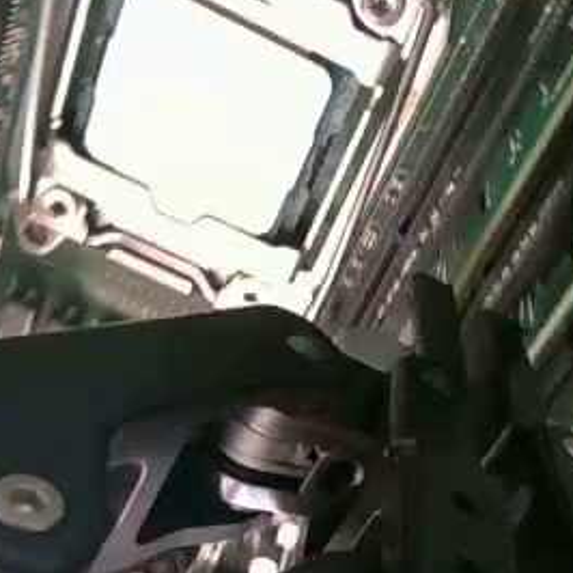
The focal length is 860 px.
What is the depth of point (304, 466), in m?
0.12
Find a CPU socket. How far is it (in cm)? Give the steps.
Position in the image: (238, 59)
Edge pixels: (37, 49), (405, 131)
Apparent size = sqrt((405 - 37)^2 + (131 - 49)^2) = 377 px
Actual size: about 7.7 cm
Depth = focal length * actual size / apparent size = 860 * 7.7 / 377 = 17.6 cm
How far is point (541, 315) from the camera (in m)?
0.20
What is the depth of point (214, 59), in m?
0.17
